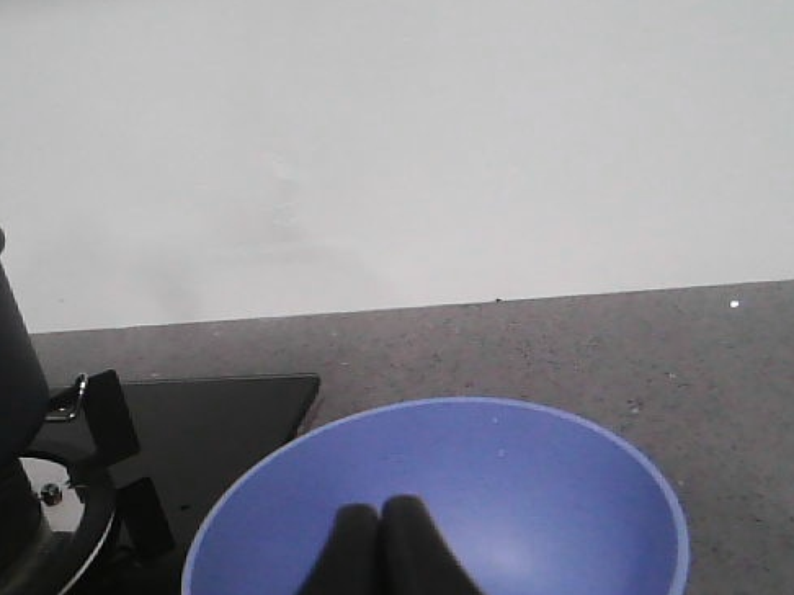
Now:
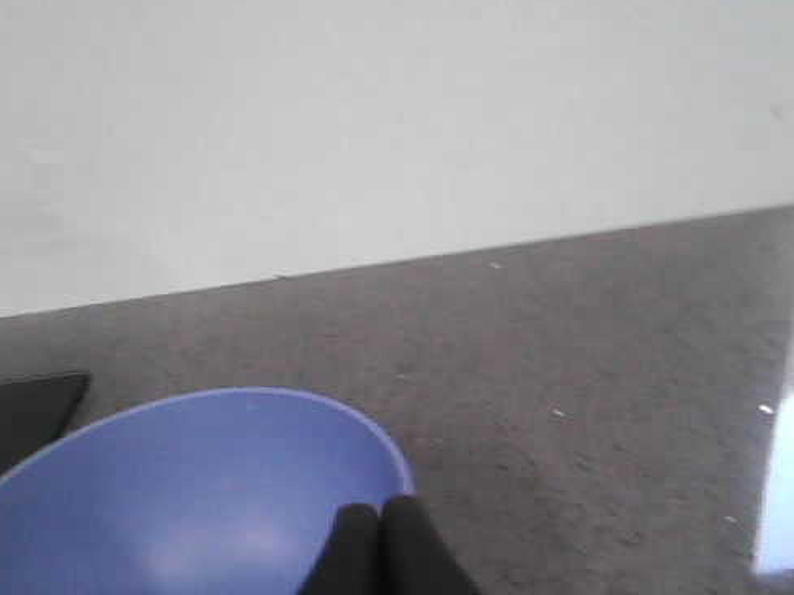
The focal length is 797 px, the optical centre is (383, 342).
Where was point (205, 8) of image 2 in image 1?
[458, 35]
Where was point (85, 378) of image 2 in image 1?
[317, 381]
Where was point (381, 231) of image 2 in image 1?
[609, 261]
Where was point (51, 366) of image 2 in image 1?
[283, 368]
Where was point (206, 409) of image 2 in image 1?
[454, 418]
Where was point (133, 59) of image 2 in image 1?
[384, 83]
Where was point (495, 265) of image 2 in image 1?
[737, 305]
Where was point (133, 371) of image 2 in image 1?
[358, 379]
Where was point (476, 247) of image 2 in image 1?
[711, 285]
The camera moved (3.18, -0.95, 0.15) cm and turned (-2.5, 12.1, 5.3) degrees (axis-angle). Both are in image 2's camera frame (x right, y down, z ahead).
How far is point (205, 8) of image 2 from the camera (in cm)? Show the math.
Match in image 1: (458, 35)
Lens distortion: small
With the camera's turn undone = (458, 35) rotated by (2.5, -12.1, -5.3) degrees = (258, -6)
Parallax in x = 258 − 205 = 53 px
Pixels from centre = 258 − 383 = -125 px
Depth = (focal length × move right − pixels from centre × move ahead) ÷ parallax = (797 × 3.18 − (-125) × 0.15) ÷ 53 = (2534.46 − (-18.75)) ÷ 53 = 2553.21 ÷ 53 = 48.2 cm
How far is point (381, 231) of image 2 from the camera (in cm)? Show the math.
Match in image 1: (609, 261)
Lens distortion: small
With the camera's turn undone = (609, 261) rotated by (2.5, -12.1, -5.3) degrees = (426, 217)
Parallax in x = 426 − 381 = 45 px
Pixels from centre = 426 − 383 = 43 px
Depth = (focal length × move right − pixels from centre × move ahead) ÷ parallax = (797 × 3.18 − 43 × 0.15) ÷ 45 = (2534.46 − 6.45) ÷ 45 = 2528.01 ÷ 45 = 56.2 cm
